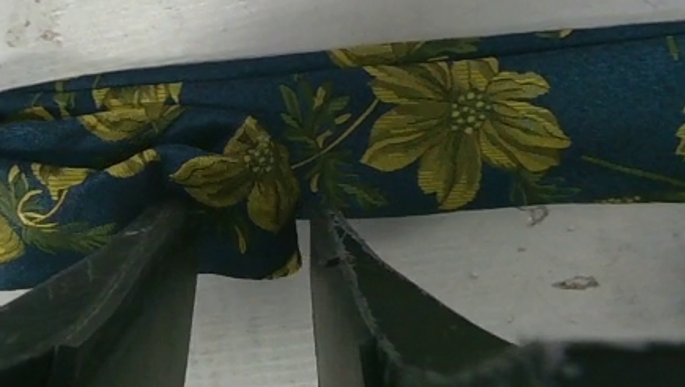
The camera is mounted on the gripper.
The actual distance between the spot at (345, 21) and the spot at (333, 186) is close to 1.5 inches.
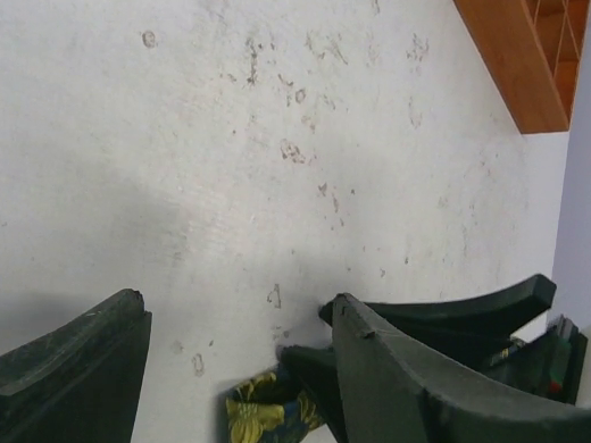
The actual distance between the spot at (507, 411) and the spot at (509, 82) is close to 20.5 inches.
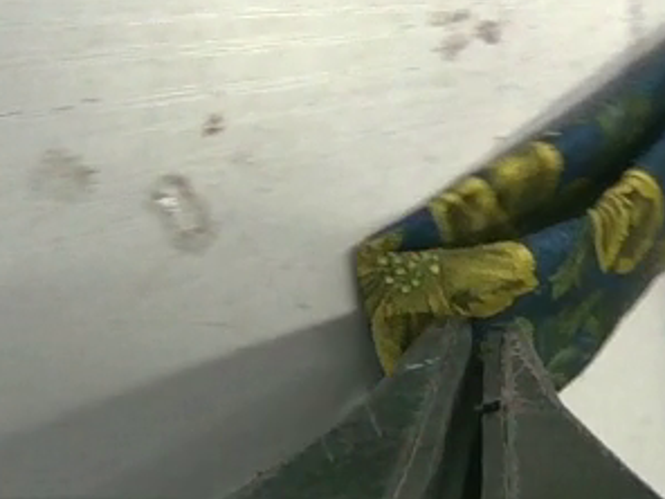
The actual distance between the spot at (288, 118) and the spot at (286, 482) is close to 2.5 inches.
